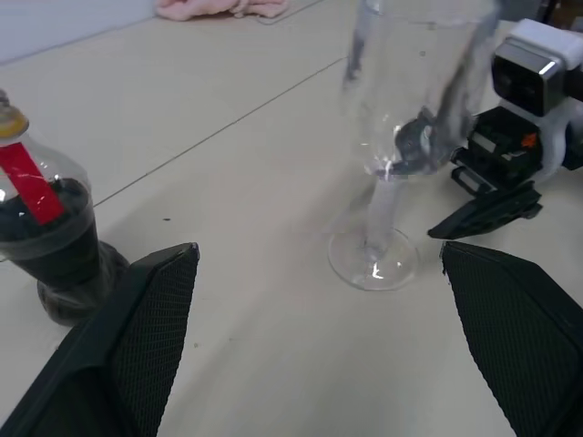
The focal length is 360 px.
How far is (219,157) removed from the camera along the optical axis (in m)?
0.36

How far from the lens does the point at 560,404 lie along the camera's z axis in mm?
60

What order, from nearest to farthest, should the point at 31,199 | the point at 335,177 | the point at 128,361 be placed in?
the point at 128,361
the point at 31,199
the point at 335,177

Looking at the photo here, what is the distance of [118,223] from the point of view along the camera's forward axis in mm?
297

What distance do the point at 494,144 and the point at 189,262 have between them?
0.784 ft

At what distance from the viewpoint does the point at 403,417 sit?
0.639 ft

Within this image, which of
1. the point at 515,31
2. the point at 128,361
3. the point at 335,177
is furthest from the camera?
the point at 335,177

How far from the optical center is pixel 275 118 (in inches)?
16.02

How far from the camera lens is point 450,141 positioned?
180 millimetres

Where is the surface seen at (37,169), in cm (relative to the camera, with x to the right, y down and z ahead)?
(-11.6, -2.4, 16.2)

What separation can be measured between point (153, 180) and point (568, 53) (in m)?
0.32

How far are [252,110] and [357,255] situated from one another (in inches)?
9.19

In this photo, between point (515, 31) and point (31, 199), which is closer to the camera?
point (31, 199)

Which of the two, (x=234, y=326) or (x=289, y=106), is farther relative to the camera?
(x=289, y=106)

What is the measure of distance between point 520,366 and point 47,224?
0.611 feet

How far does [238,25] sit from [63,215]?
56.6 centimetres

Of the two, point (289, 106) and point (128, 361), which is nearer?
point (128, 361)

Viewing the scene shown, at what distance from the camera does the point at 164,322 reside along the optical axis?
0.08 m

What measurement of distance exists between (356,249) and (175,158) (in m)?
0.20

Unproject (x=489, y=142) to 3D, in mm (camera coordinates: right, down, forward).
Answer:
(141, -57, 253)

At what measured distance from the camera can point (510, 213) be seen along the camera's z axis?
0.25 m

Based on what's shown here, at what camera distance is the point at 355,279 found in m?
0.26

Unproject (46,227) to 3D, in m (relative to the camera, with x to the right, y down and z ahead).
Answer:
(-0.113, 0.002, 0.165)
